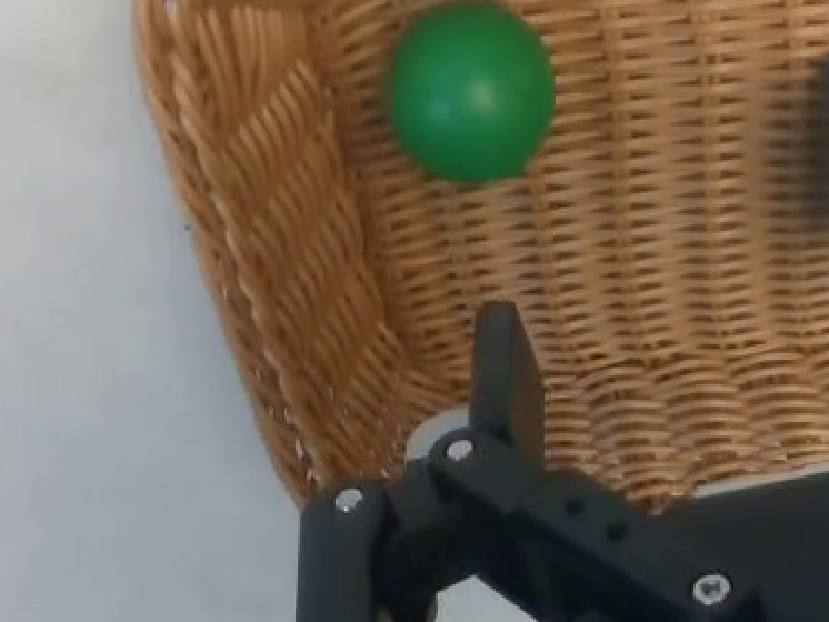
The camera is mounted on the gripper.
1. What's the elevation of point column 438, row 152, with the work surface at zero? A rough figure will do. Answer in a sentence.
Point column 438, row 152 is 4 cm above the work surface.
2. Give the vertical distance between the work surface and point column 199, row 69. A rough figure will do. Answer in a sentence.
Measured up from the work surface, point column 199, row 69 is at 6 cm.
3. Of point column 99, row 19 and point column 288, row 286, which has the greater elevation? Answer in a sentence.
The one that's higher is point column 288, row 286.
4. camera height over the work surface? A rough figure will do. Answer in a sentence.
The lens's height over the work surface is 36 cm.
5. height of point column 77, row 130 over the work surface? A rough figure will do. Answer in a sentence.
Measured up from the work surface, point column 77, row 130 is at 0 cm.
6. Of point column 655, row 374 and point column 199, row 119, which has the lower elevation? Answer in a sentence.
Of point column 655, row 374 and point column 199, row 119, point column 655, row 374 is lower.
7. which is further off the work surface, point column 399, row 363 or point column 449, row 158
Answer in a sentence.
The one that's higher is point column 449, row 158.
